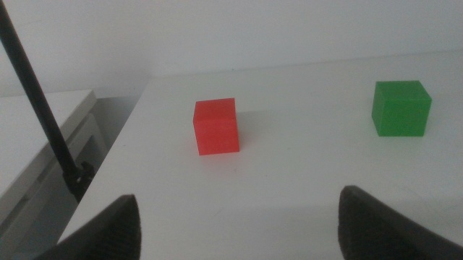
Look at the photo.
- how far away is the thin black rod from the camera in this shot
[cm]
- ~42.5 cm
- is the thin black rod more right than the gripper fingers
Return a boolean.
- False
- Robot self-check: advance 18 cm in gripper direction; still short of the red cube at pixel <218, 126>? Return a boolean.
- True
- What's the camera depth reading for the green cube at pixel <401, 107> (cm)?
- ~38.5 cm
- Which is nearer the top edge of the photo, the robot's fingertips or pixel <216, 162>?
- Pixel <216, 162>
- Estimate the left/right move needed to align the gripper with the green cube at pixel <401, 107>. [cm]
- 19.6 cm right
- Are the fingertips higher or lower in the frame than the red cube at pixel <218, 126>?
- Lower
